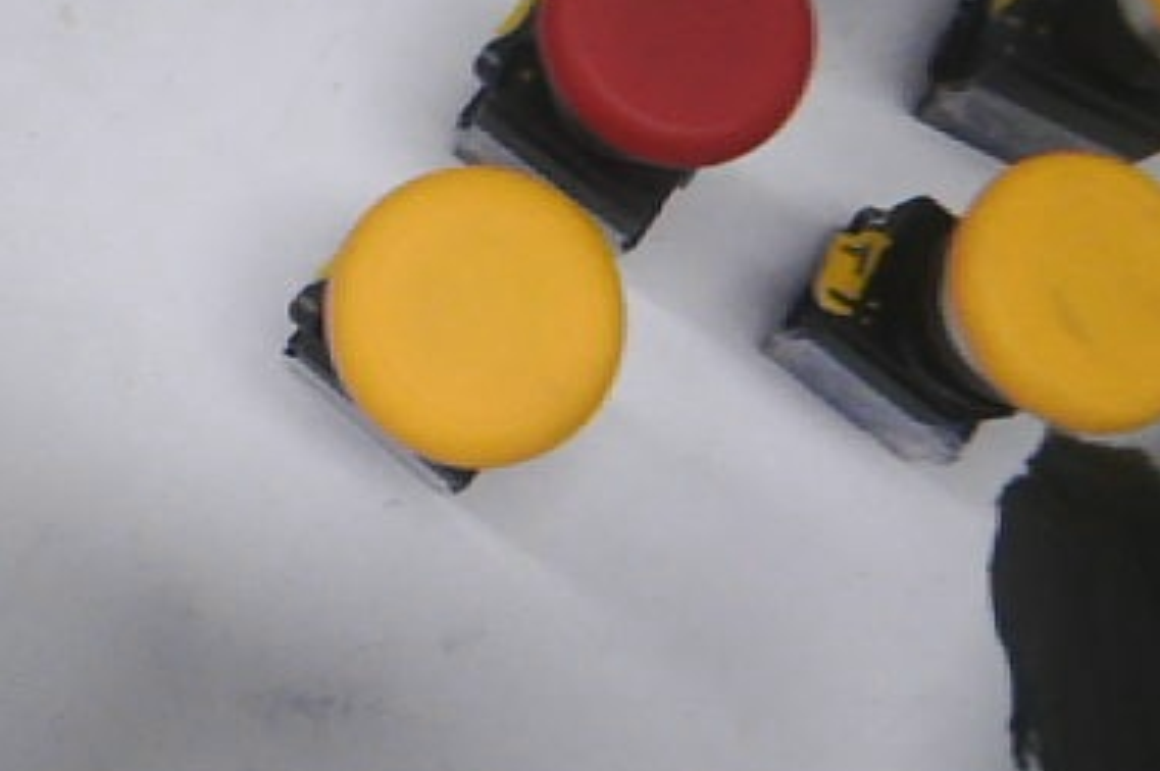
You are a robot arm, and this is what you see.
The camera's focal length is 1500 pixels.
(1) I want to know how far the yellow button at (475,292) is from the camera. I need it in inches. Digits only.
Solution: 7.4
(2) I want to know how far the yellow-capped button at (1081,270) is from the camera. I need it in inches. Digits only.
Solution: 8.0
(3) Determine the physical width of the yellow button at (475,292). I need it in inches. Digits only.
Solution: 1.5
